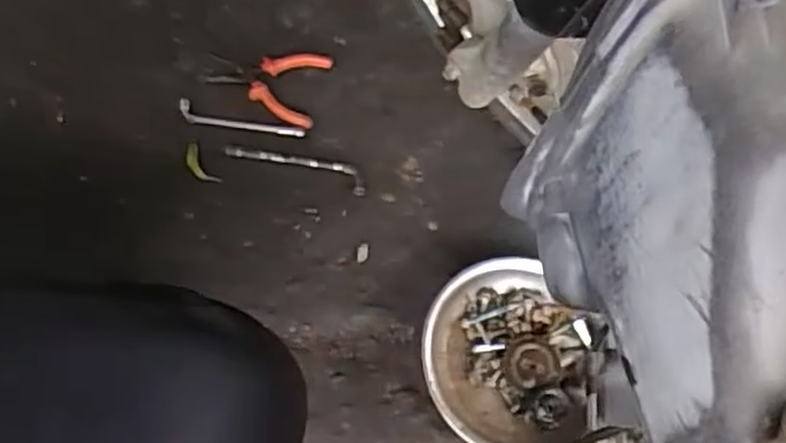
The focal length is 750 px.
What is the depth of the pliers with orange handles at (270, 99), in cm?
93.1
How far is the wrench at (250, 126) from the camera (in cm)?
90.2
